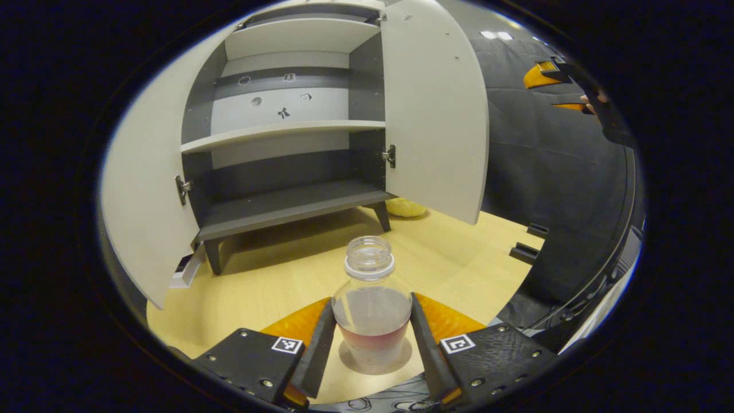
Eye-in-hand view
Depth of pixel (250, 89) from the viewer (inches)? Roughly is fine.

11

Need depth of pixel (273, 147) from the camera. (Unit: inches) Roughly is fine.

14

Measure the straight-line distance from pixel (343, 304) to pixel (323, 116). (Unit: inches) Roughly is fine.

18

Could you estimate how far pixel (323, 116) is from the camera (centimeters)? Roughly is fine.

41

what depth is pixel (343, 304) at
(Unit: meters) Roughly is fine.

0.10

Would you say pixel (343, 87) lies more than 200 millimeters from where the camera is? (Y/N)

Y

